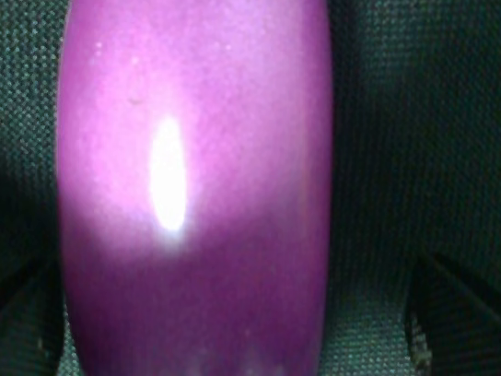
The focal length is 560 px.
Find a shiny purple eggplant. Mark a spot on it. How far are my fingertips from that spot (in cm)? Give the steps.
Where the fingertips would meet: pixel (231, 294), depth ≈ 12.4 cm
Shiny purple eggplant: pixel (194, 108), depth ≈ 8.7 cm
Forward = object depth - fingertip depth = 8.7 - 12.4 = -3.7 cm
Right of the fingertips ≈ -0.7 cm
Down from the fingertips ≈ -3.8 cm
Straight-line distance = √(forward² + right² + down²) = √((-3.7)² + (-0.7)² + (-3.8)²) = 5.3 cm
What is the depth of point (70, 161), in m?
0.096
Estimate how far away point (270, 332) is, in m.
0.096
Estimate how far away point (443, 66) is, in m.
0.126
